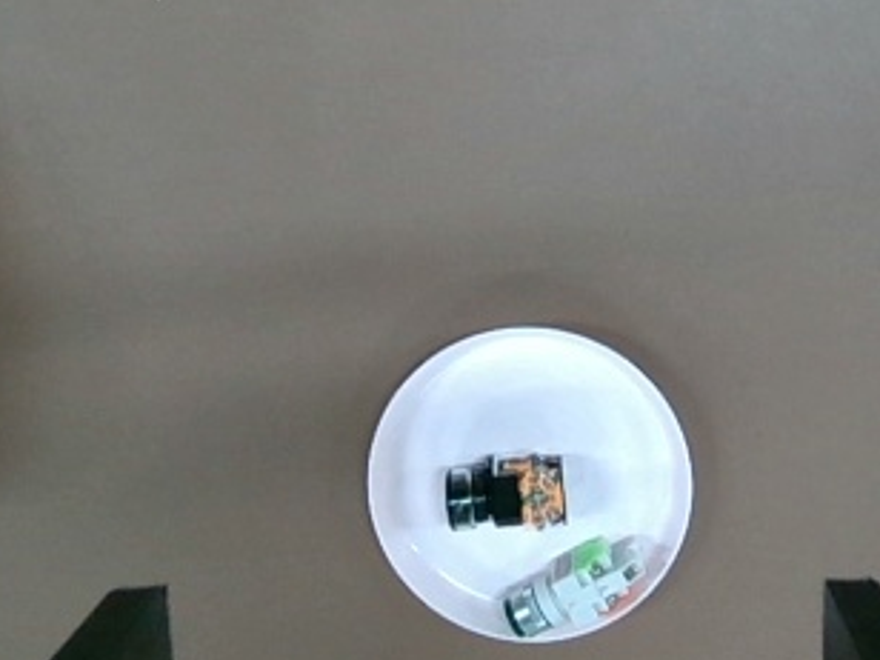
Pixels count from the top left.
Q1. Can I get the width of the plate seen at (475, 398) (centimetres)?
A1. About 18.6 centimetres, judging by the image.

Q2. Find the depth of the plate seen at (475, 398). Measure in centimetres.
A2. Around 63.7 centimetres.

